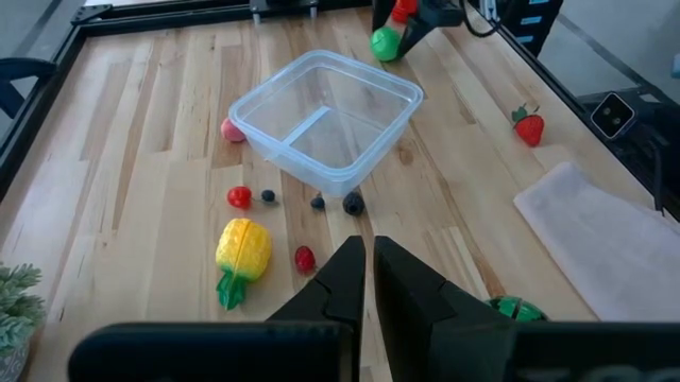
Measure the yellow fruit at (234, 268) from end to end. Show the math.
Real size ≈ 7.4 cm
Endpoints: (219, 299), (257, 223)
Size in pixels = √((257 - 219)² + (299 - 223)²) = 85 px
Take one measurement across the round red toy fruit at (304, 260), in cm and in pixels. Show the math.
Real size ≈ 2.5 cm
Endpoints: (304, 246), (304, 273)
Size in pixels = 273 - 246 = 27 px
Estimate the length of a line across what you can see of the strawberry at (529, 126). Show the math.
Real size ≈ 5.2 cm
Endpoints: (520, 107), (538, 143)
Size in pixels = √((538 - 520)² + (143 - 107)²) = 40 px
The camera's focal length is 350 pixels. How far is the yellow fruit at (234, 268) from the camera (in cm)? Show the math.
Depth = focal length × real size / size in pixels = 350 × 7.4 / 85 = 30.5 cm
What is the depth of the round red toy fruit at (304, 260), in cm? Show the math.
Depth = focal length × real size / size in pixels = 350 × 2.5 / 27 = 32.4 cm
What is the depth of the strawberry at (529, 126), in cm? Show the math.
Depth = focal length × real size / size in pixels = 350 × 5.2 / 40 = 45.5 cm
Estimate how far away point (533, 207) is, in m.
0.37
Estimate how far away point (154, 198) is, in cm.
39.2
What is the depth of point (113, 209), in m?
0.38
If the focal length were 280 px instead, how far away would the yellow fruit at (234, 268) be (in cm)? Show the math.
Depth = focal length × real size / size in pixels = 280 × 7.4 / 85 = 24.4 cm
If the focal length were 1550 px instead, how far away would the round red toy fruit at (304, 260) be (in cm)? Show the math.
Depth = focal length × real size / size in pixels = 1550 × 2.5 / 27 = 143.5 cm
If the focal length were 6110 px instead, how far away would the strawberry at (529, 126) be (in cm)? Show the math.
Depth = focal length × real size / size in pixels = 6110 × 5.2 / 40 = 794.3 cm
